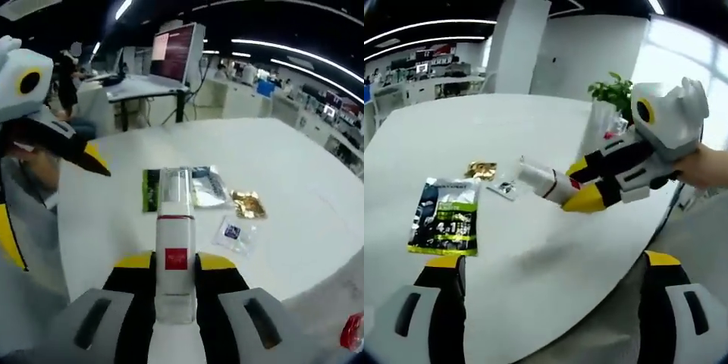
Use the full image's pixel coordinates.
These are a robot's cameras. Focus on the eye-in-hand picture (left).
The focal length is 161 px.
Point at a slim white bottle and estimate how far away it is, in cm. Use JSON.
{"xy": [174, 226], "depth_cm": 11.1}
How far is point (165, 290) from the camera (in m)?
0.092
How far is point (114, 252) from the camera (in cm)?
19.9
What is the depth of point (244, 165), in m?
0.389
